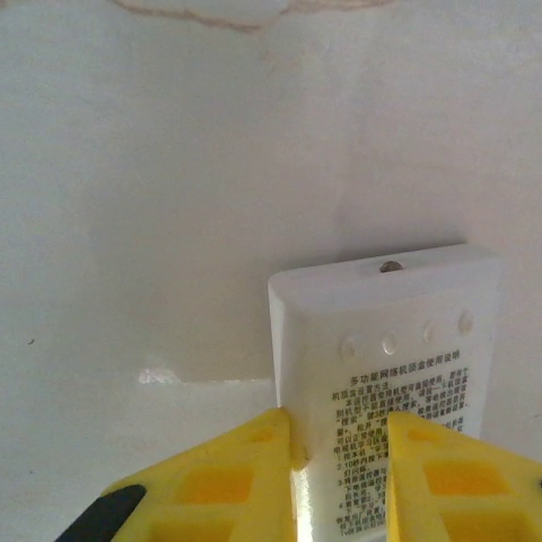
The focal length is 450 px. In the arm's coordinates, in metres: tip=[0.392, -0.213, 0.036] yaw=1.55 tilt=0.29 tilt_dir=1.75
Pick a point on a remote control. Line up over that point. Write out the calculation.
Remote control: pixel (386, 328)
Where the gripper would land: (343, 435)
Error right in the picture ≈ 0.007 m
Error up in the picture ≈ 0.028 m
Picture right, in the arm's axes = (cos(yaw), sin(yaw)) = (cos(1.55), sin(1.55)) = (0.021, 1.000)
Picture up, in the arm's axes = (-sin(yaw), cos(yaw)) = (-1.000, 0.021)
Move = error right * picture right + error up * picture up = 0.007 * (0.021, 1.000) + 0.028 * (-1.000, 0.021) = (-0.028, 0.008) m
Goal = tip + move = (0.392, -0.213) + (-0.028, 0.008) = (0.364, -0.205) m
Distance to move = sqrt((-0.028)^2 + 0.008^2) = 0.029 m
Lined up before moving (within 0.02 m)? 0.029 >= 0.02, so no
